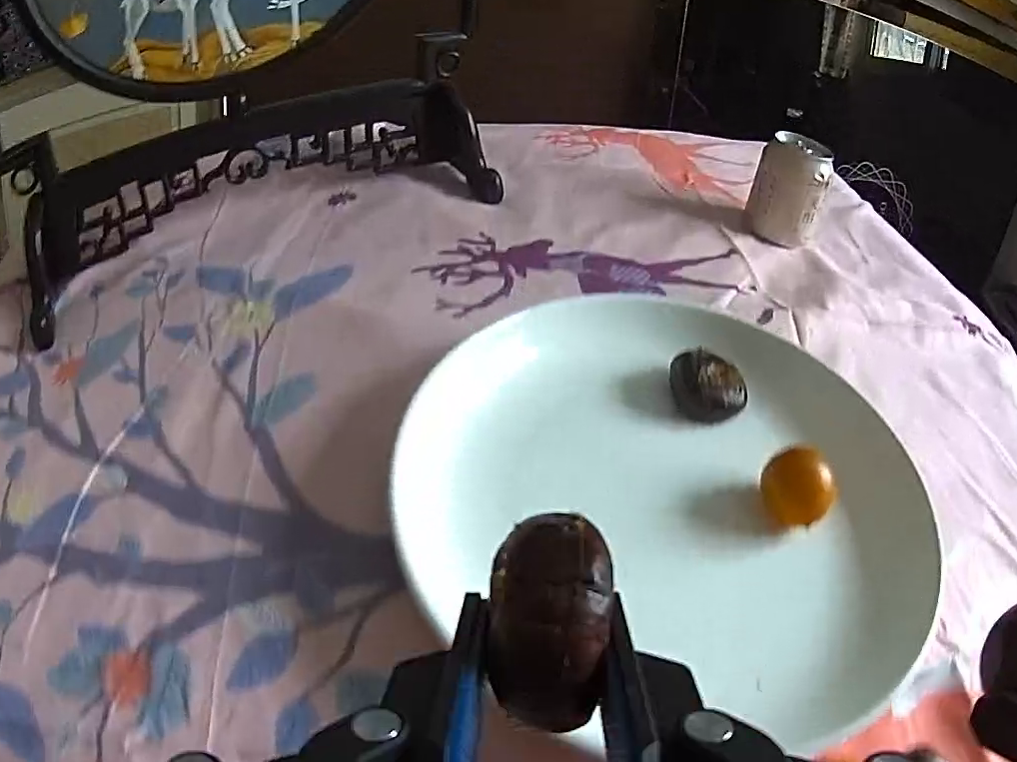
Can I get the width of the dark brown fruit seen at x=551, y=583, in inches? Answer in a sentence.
The true width of the dark brown fruit seen at x=551, y=583 is 0.8 in.
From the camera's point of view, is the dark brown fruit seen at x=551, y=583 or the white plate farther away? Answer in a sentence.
For the white plate versus the dark brown fruit seen at x=551, y=583, the deeper object is the white plate.
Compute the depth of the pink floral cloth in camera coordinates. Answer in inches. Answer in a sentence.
From the lens, the pink floral cloth is about 9.4 in away.
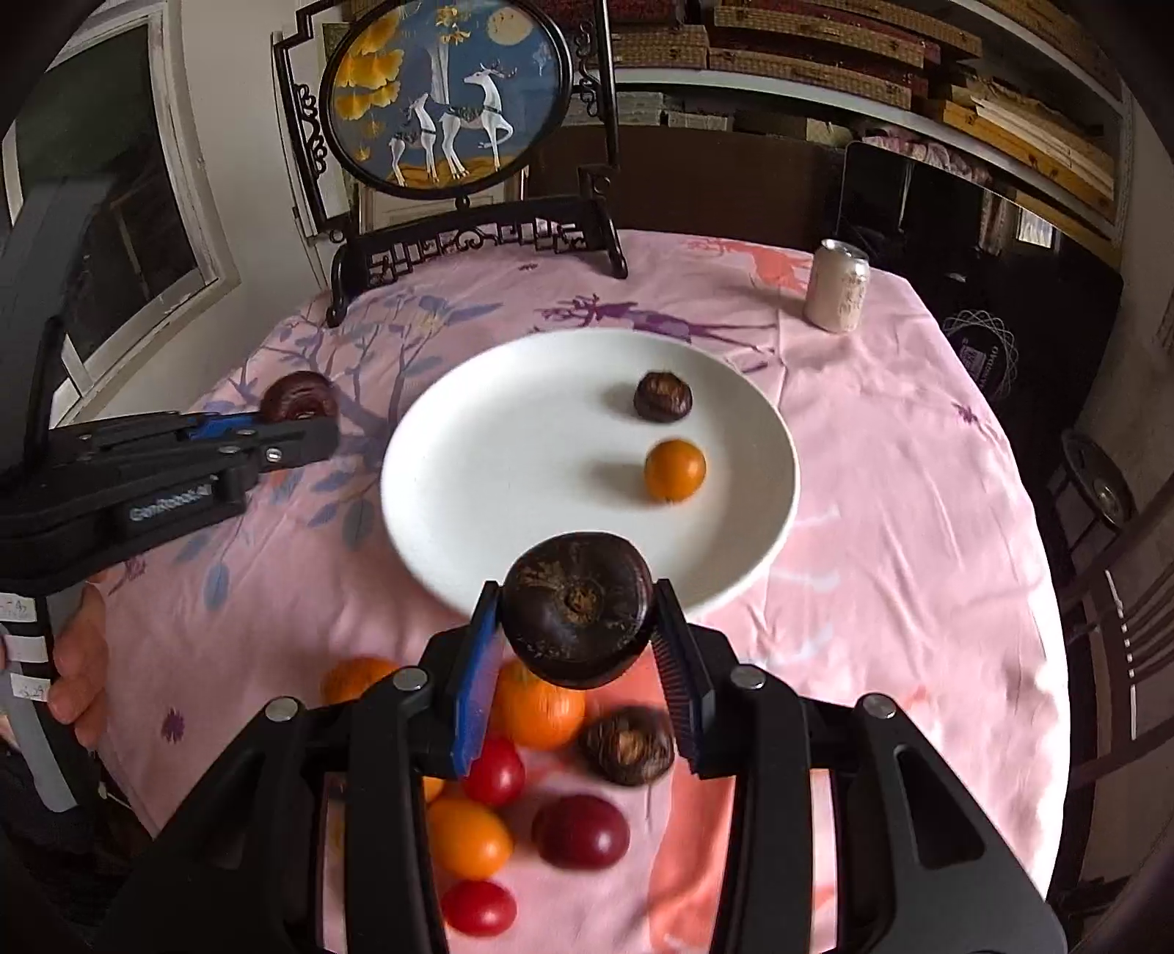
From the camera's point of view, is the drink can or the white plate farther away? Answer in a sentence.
For the white plate versus the drink can, the deeper object is the drink can.
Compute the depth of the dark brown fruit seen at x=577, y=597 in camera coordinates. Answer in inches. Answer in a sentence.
From the lens, the dark brown fruit seen at x=577, y=597 is about 4.2 in away.
